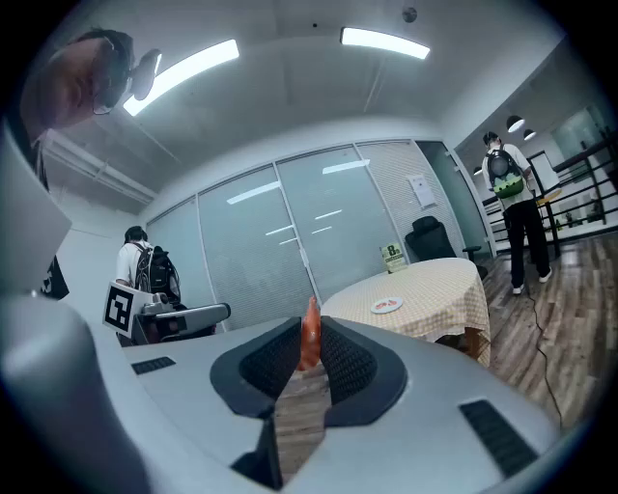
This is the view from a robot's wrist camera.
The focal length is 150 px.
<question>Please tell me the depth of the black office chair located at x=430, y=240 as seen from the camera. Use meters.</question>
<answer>1.370 m</answer>
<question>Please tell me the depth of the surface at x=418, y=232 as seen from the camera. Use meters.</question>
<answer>1.411 m</answer>
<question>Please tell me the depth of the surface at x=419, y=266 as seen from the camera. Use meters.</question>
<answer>0.980 m</answer>
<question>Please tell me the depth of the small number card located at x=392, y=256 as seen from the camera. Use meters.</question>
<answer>1.163 m</answer>
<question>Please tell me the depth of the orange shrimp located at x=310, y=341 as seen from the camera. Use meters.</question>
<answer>0.101 m</answer>
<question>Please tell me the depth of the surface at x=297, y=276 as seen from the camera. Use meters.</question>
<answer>1.453 m</answer>
